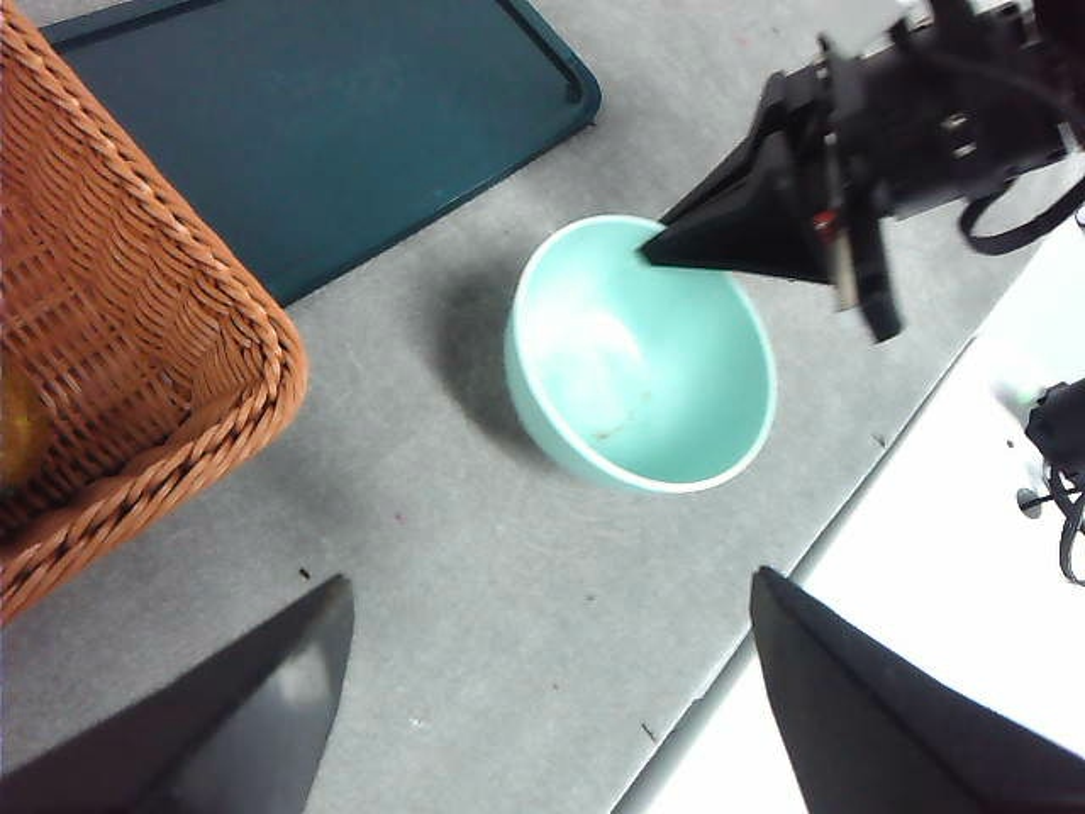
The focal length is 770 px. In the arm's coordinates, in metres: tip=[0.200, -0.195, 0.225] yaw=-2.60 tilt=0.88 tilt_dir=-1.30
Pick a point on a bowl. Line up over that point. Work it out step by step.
Bowl: at (641, 355)
Spot straight below the gripper: (393, 719)
Error right in the image ≈ 0.102 m
Error up in the image ≈ 0.167 m
Image right, in the arm's axes = (cos(yaw), sin(yaw)) = (cos(-2.60), sin(-2.60)) = (-0.857, -0.516)
Image up, in the arm's axes = (-sin(yaw), cos(yaw)) = (0.516, -0.857)
Move = error right · image right + error up · image up = 0.102 · (-0.857, -0.516) + 0.167 · (0.516, -0.857) = (-0.001, -0.196) m
Target = tip + move = (0.200, -0.195) + (-0.001, -0.196) = (0.199, -0.391) m
Distance to move = √((-0.001)² + (-0.196)²) = 0.196 m
Already lined up (within 0.02 m)? 0.196 ≥ 0.02, so no
